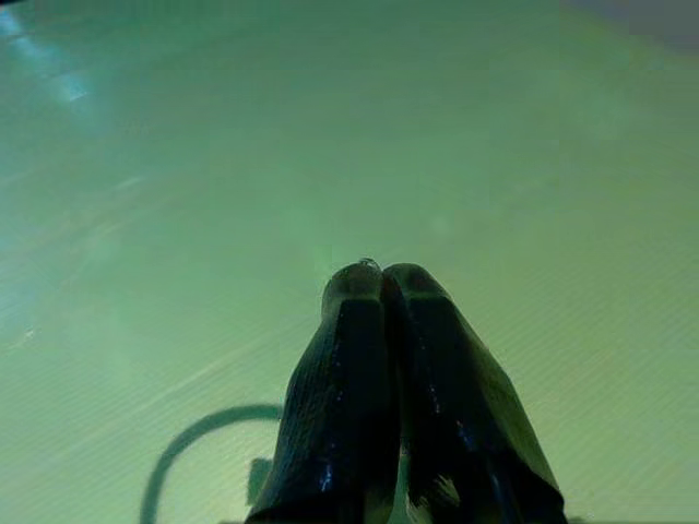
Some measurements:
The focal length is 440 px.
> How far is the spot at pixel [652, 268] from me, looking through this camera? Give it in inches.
7.5
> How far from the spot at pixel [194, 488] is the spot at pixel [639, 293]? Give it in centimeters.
18.9
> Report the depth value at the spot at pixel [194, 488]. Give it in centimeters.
15.3
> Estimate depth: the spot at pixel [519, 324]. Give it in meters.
0.178
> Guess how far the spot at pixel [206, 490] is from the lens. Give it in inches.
6.0
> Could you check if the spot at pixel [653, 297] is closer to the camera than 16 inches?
yes
